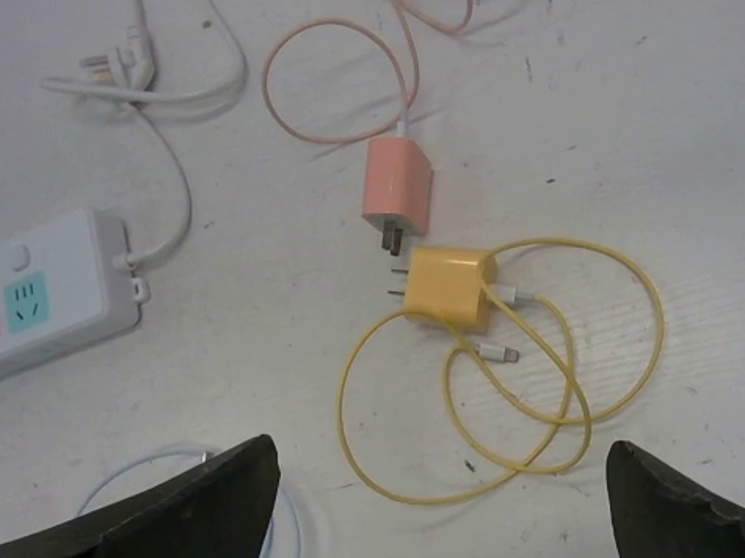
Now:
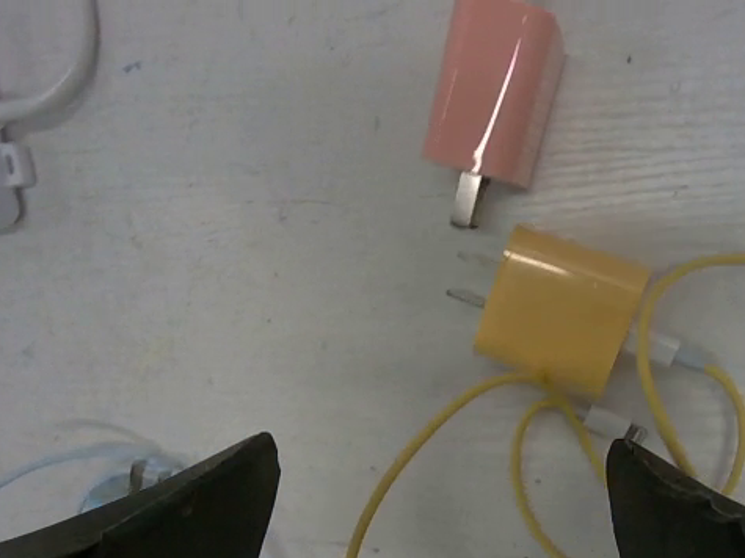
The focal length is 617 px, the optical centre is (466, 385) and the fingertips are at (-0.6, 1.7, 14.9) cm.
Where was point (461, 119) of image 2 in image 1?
[376, 190]
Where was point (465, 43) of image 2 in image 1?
[376, 160]
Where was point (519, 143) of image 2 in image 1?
[412, 202]
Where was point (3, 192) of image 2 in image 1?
[131, 304]
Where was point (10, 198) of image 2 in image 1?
[134, 309]
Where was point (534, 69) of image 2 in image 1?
[410, 166]
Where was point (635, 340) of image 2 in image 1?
[492, 291]
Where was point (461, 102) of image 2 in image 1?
[375, 182]
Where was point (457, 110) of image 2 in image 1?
[373, 187]
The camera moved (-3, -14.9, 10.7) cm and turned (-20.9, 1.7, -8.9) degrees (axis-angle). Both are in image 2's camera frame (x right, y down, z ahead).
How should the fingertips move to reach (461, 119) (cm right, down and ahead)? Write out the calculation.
Match in image 1: (376, 190)
Lens distortion: small
Corrected for the turn = (376, 190) rotated by (20.9, -1.7, 8.9) degrees = (394, -123)
Shift in y = -123 - 119 = -242 px
Pixels from centre = -123 - 385 = -508 px
Depth = (focal length * move down - pixels from centre * move ahead) / shift = (617 * (-14.9) - (-508) * 10.7) / (-242) = (-9193.3 - (-5435.6)) / (-242) = -3757.7 / (-242) = 15.5 cm
Right of the camera = (x - centre x) * depth / focal length = (461 - 466) * 15.5 / 617 = -0.1 cm
Down from the camera = (y - centre y) * depth / focal length = (119 - 385) * 15.5 / 617 = -6.7 cm
Offset = (right, down, depth) - fingertips = (-0.1, -6.7, 15.5) - (-0.6, 1.7, 14.9) = (0.5, -8.4, 0.6) cm
Between the fingers? no
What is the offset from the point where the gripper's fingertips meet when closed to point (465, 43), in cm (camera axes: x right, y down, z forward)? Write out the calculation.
Match in image 1: (376, 160)
Lens distortion: small
Corrected for the turn = (376, 160) rotated by (20.9, -1.7, 8.9) degrees = (398, -169)
Shift in y = -169 - 43 = -212 px
Pixels from centre = -169 - 385 = -554 px
Depth = (focal length * move down - pixels from centre * move ahead) / shift = (617 * (-14.9) - (-554) * 10.7) / (-212) = (-9193.3 - (-5927.8)) / (-212) = -3265.5 / (-212) = 15.4 cm
Right of the camera ~ 0.0 cm
Down from the camera ~ -8.7 cm
Offset = (right, down, depth) - fingertips = (0.0, -8.7, 15.4) - (-0.6, 1.7, 14.9) = (0.6, -10.4, 0.5) cm
Between the fingers? no
